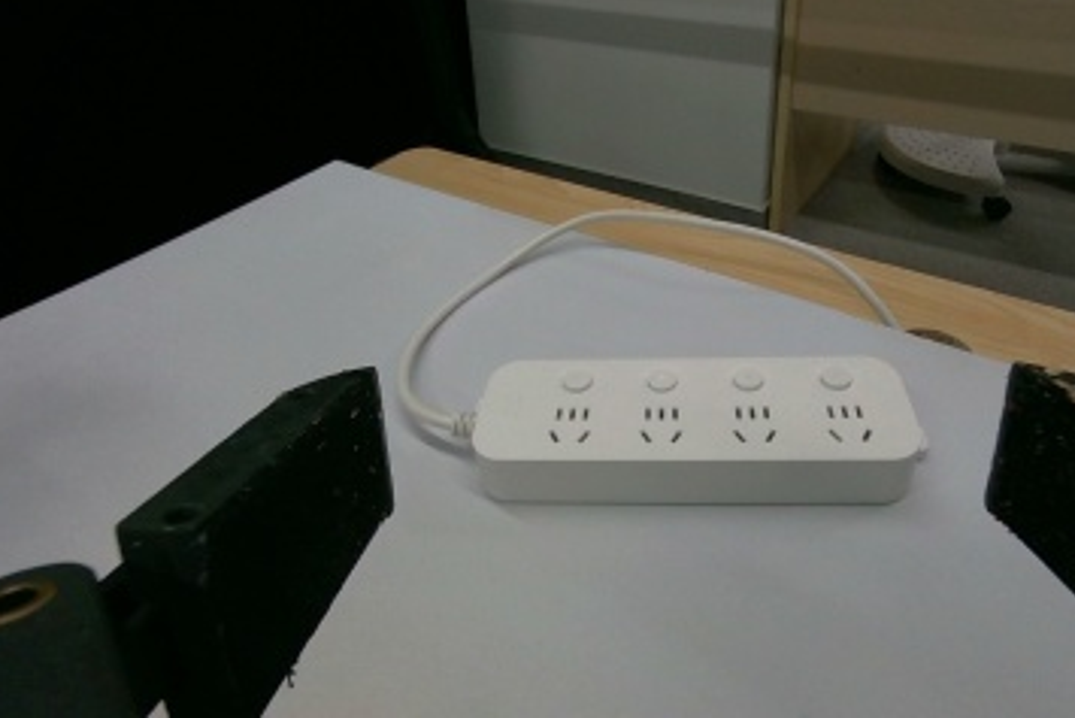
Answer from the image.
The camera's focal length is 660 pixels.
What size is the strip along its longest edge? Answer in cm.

20.3 cm

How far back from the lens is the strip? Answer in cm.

29.4 cm

